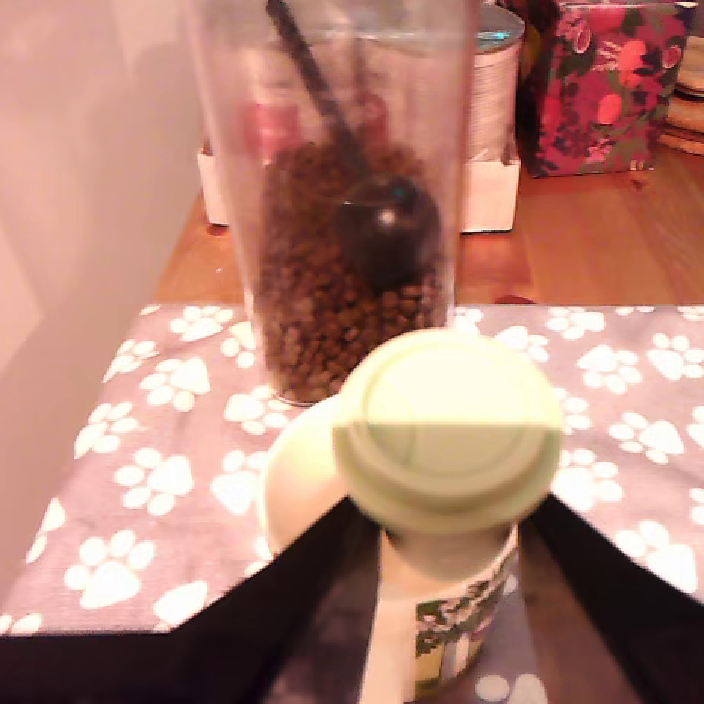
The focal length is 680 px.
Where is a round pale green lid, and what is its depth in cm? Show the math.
Location: (448, 420)
Endpoints: (335, 422), (558, 443)
Size in pixels = √((558 − 335)² + (443 − 422)²) = 224 px
Physical size ≈ 3.3 cm
Distance = focal length × physical size / size in pixels = 680 × 3.3 / 224 = 10.0 cm
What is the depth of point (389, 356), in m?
0.109
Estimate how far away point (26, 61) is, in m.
0.547
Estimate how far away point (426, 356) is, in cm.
10.9
